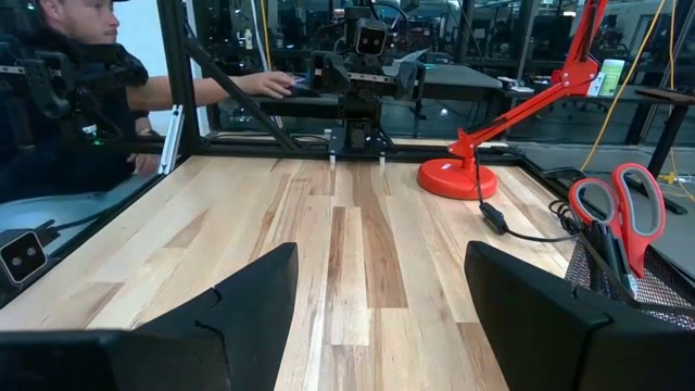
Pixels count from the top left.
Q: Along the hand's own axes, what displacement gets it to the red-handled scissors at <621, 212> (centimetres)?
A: Move the gripper 23.0 cm right, 6.8 cm down and 19.3 cm forward.
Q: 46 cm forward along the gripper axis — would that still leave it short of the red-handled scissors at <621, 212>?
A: no
